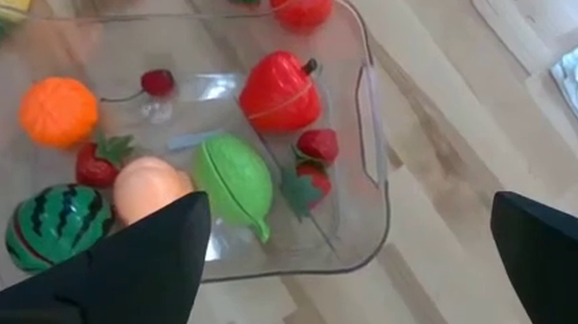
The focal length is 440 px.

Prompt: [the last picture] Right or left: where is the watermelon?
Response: left

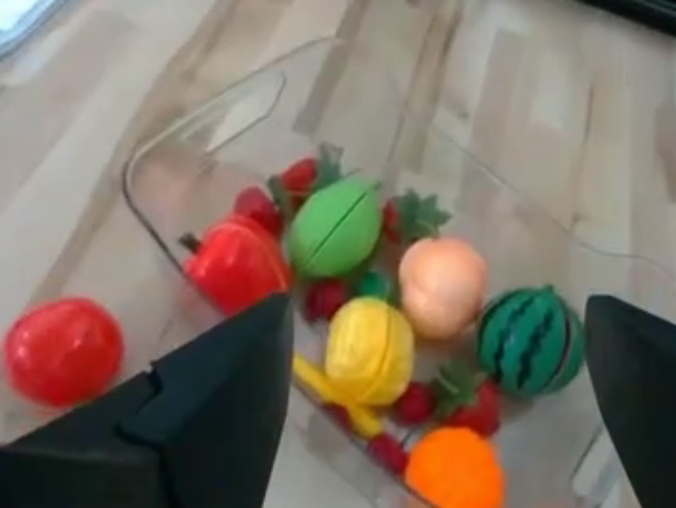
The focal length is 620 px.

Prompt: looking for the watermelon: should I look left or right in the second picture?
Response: right

